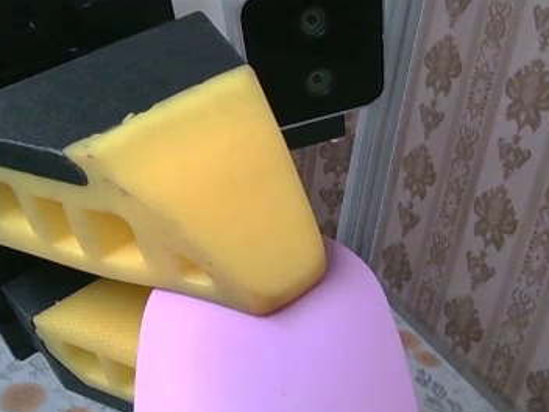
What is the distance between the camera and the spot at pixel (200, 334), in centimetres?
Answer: Close to 9.0 centimetres.
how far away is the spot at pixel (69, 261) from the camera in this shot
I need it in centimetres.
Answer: Close to 10.8 centimetres.
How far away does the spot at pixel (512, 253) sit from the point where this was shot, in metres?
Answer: It's 0.637 metres away.
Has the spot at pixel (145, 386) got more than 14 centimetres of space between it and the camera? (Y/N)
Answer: N
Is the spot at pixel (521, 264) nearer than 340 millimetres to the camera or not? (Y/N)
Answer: N
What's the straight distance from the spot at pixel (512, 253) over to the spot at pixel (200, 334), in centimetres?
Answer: Straight line: 60.8 centimetres.
